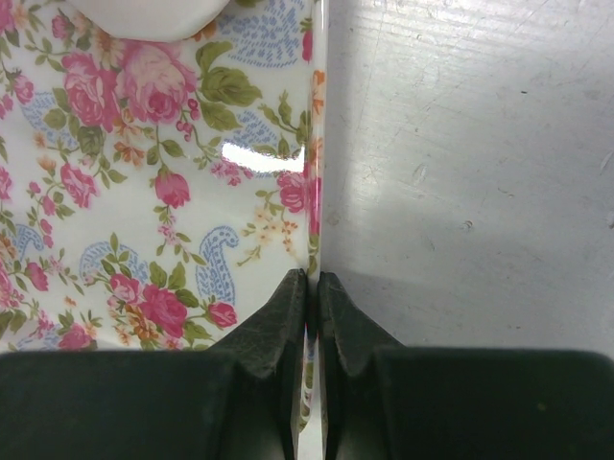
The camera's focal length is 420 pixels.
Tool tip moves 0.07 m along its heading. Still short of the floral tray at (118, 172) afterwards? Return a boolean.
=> false
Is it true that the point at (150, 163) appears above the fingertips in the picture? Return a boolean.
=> true
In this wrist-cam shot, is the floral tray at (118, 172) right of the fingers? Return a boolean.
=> false
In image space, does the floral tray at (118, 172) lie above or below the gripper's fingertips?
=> above
